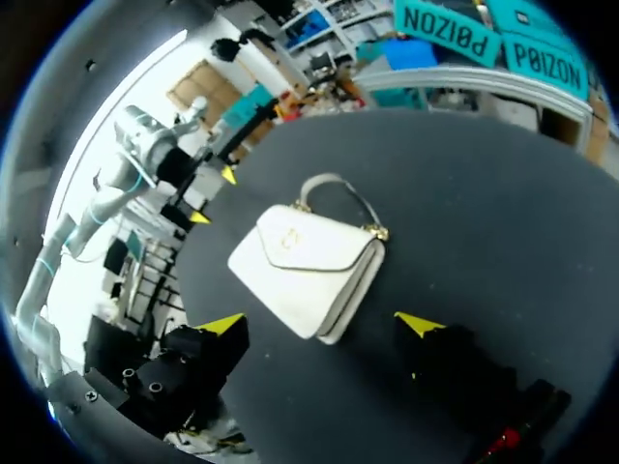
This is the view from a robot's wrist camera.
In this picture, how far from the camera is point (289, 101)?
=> about 116 in
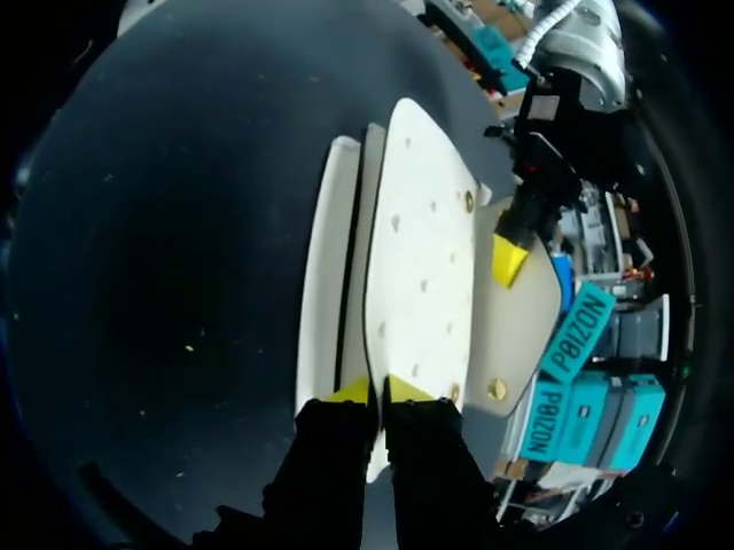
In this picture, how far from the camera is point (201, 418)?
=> about 3 in
